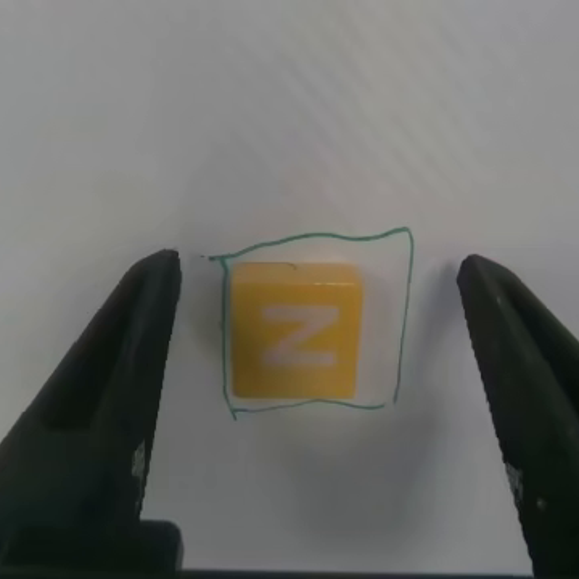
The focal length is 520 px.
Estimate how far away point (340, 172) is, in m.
0.125
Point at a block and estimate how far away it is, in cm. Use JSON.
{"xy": [298, 299], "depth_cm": 13.2}
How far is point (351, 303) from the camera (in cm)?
13.4
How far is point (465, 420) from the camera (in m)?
0.152
